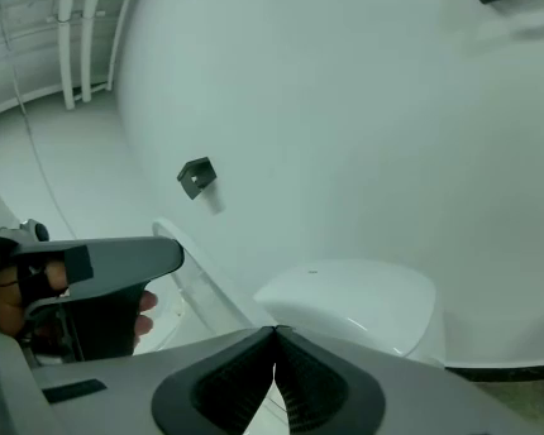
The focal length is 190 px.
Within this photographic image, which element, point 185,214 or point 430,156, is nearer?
point 430,156

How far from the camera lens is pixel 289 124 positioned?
0.502 m

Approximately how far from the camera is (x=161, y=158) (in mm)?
1162

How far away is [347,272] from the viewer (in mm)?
310

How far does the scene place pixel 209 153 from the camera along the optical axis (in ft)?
2.597

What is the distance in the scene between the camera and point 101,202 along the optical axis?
1.341m

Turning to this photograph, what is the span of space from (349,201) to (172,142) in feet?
3.244

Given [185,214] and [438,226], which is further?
[185,214]

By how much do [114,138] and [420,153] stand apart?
226.8 cm

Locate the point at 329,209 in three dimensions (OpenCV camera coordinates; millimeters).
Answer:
(163, -24, 526)

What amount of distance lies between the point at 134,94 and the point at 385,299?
1823 millimetres

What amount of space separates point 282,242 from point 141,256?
617 millimetres

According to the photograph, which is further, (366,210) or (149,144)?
(149,144)

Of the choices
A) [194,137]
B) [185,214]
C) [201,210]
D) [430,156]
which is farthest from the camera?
[185,214]

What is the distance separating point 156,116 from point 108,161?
2.990 ft

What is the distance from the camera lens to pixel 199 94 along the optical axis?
0.685 metres

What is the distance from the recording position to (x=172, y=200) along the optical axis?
128.8cm

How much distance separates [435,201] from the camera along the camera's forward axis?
0.335 meters

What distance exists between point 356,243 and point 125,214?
180.0cm

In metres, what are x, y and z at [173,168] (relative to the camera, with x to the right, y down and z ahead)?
(-0.600, -0.303, 1.085)

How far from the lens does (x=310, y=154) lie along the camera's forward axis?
0.498 meters

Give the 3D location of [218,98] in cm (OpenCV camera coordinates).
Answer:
(-19.8, -44.0, 62.8)

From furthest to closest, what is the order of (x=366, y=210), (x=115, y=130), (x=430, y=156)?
(x=115, y=130) > (x=366, y=210) > (x=430, y=156)
